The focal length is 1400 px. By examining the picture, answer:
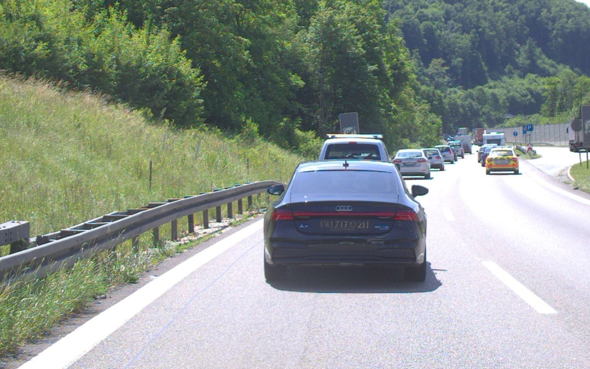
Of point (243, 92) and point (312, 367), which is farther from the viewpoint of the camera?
point (243, 92)

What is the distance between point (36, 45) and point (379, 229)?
47.8 m

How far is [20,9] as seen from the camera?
207 feet

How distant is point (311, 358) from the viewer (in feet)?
34.3

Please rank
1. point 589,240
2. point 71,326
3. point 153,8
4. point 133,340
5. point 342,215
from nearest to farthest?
point 133,340 → point 71,326 → point 342,215 → point 589,240 → point 153,8

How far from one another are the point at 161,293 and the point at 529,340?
5.05m

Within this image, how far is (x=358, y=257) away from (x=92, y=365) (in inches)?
219

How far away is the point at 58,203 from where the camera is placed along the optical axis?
26.1m

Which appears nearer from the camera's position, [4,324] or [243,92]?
[4,324]

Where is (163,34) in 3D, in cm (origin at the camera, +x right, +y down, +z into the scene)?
(-653, -739, 6992)

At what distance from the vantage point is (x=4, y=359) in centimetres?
993

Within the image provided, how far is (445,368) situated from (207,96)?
5997 centimetres

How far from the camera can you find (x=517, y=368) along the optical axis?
9.98 metres

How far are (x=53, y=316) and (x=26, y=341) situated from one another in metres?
0.88

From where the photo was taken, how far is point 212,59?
7490 cm

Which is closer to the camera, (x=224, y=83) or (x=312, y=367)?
(x=312, y=367)

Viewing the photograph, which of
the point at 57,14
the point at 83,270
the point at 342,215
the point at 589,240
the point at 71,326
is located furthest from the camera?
the point at 57,14

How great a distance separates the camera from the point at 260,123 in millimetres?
78715

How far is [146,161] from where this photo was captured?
1589 inches

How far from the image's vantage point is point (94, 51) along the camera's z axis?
214 ft

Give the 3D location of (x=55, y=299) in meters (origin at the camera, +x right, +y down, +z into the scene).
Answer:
(-1.94, 0.92, 11.41)

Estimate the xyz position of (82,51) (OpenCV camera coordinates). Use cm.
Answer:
(-978, -609, 6483)

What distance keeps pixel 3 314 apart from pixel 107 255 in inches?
161
